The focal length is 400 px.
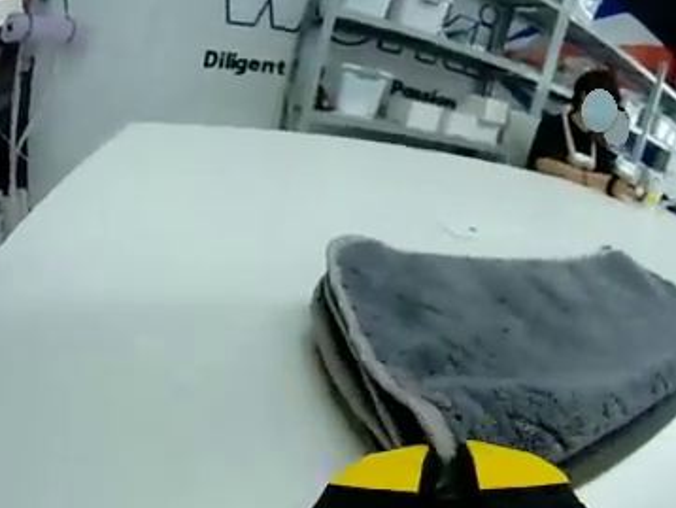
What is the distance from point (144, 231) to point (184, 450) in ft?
0.727

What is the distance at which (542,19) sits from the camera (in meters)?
2.408

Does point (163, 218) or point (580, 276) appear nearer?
point (580, 276)

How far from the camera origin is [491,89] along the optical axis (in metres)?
2.804

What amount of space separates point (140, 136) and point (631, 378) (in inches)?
30.31

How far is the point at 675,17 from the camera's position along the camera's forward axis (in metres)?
2.449

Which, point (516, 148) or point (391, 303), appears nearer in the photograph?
point (391, 303)

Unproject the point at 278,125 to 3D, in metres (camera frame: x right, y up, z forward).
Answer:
(-0.414, 0.818, 2.498)

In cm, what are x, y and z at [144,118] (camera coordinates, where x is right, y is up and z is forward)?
(-121.5, 79.8, 213.1)

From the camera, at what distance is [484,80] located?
2790mm

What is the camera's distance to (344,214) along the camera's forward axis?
0.427 metres

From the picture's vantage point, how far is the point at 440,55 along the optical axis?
257.8cm

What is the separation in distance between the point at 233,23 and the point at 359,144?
70.73 inches

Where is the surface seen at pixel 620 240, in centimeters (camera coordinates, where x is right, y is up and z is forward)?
(48.3, 2.8, 56.9)

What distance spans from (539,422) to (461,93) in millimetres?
3087

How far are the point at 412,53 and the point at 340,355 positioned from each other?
2.814m

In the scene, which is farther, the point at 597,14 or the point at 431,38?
the point at 597,14

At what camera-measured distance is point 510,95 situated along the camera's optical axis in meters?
2.853

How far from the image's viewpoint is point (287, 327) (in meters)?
0.226

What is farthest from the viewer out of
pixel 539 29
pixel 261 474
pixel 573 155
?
pixel 539 29

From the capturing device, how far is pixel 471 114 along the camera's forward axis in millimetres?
2406

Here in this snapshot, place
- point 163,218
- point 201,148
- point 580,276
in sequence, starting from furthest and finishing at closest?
1. point 201,148
2. point 163,218
3. point 580,276

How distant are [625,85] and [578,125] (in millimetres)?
2763
